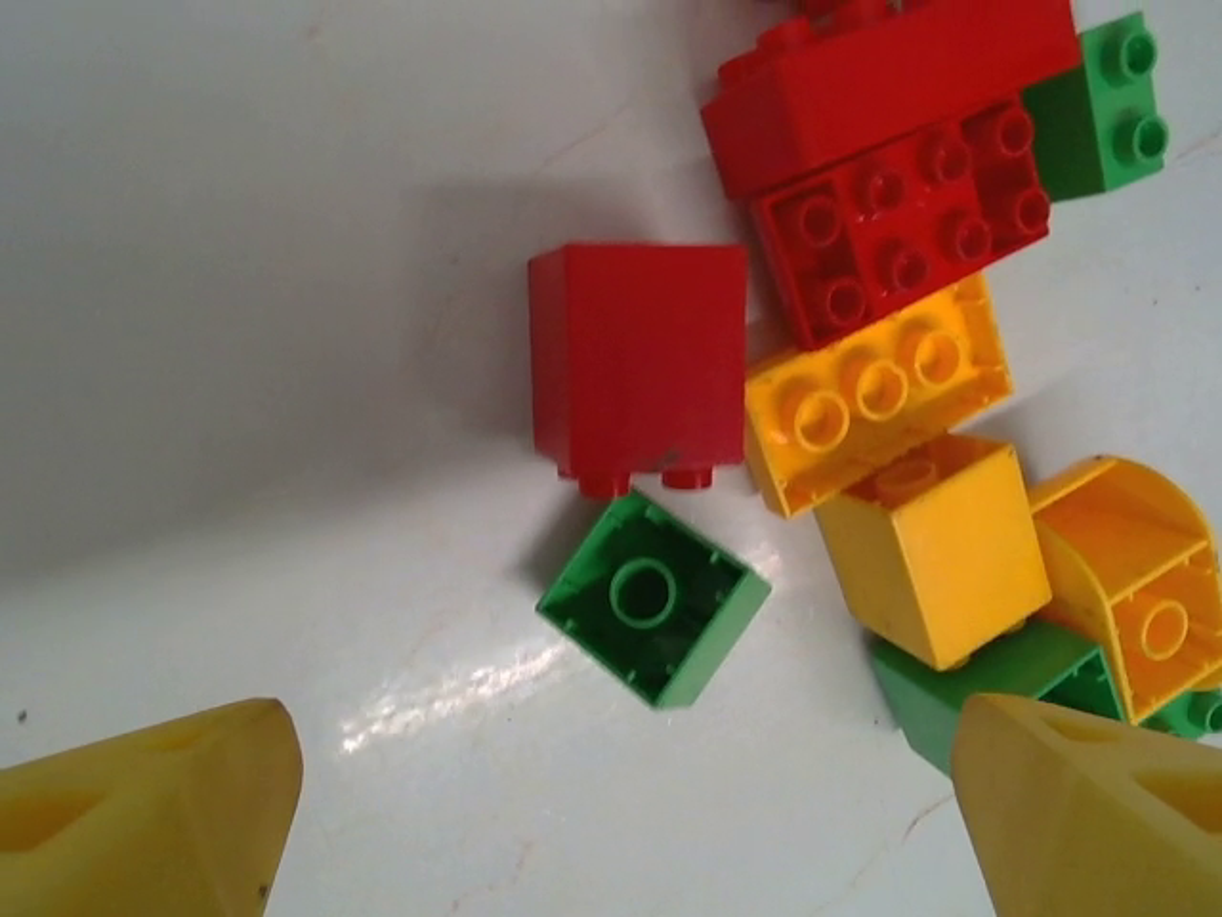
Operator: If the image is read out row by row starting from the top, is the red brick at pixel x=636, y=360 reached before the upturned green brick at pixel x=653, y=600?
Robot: yes
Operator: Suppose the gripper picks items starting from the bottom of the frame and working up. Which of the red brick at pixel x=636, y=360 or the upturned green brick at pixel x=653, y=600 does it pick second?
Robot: the red brick
